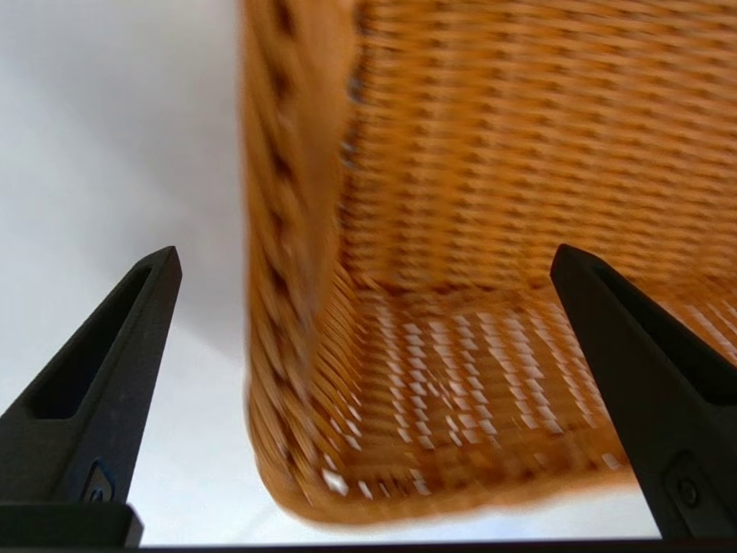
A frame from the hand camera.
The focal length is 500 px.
Prompt: Nearer to camera: point (54, 438), or point (198, 177)?
Response: point (54, 438)

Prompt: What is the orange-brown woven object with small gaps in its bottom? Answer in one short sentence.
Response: It is a basket.

Prompt: Between point (622, 351) and point (648, 243), how much farther out is the latter?
Response: 14.2 cm

Prompt: Less than 46 cm from the camera: is that where point (206, 461) is?
Response: yes

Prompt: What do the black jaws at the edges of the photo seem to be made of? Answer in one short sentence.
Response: They seem to be made of hard black plastic.

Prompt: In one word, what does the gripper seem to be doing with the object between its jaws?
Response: Grasping

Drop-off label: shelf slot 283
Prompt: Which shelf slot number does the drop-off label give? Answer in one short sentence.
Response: The label gives shelf slot 283.

Prompt: Compute the depth of the orange basket at pixel (491, 193) in camera coordinates.
Response: 20.7 cm

